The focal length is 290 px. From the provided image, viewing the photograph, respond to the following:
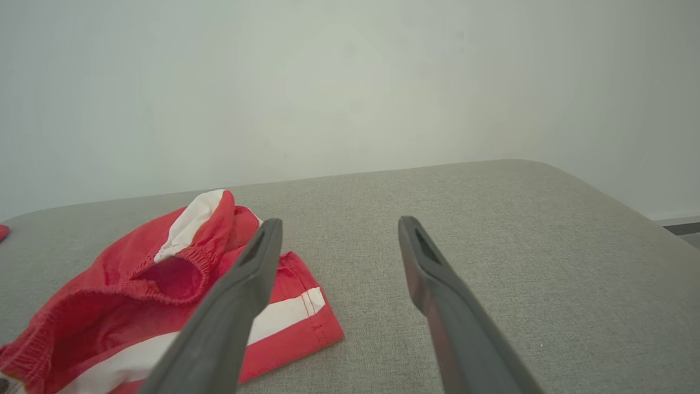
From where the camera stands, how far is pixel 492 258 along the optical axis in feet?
0.878

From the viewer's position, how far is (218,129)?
2.085ft

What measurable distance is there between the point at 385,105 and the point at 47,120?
2.437ft

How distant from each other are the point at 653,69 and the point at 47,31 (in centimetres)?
123.0

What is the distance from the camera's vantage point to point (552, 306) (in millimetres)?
215

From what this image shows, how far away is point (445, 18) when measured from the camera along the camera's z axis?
1.833 ft

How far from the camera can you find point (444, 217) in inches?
13.26

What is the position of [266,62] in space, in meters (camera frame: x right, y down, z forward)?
(-0.163, -0.262, 0.586)

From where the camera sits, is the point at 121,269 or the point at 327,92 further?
the point at 327,92

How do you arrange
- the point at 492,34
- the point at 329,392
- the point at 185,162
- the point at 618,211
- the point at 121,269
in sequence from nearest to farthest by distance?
1. the point at 329,392
2. the point at 121,269
3. the point at 618,211
4. the point at 492,34
5. the point at 185,162

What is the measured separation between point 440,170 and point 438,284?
1.400 ft

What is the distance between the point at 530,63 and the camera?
0.586 metres

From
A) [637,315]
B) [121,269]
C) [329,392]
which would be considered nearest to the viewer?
[329,392]

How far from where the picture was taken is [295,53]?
0.580 metres

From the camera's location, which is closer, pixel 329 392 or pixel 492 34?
pixel 329 392

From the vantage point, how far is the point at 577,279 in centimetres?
23.6

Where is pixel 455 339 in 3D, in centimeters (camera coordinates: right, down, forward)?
(2.5, 3.3, 6.5)

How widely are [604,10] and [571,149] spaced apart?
0.269 meters

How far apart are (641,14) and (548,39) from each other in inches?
7.32

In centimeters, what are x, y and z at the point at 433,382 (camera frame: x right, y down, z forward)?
(5.4, 12.0, 17.7)

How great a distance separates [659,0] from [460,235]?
2.218 ft

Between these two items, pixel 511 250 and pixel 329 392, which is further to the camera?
pixel 511 250

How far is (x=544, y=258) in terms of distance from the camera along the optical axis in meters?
0.262
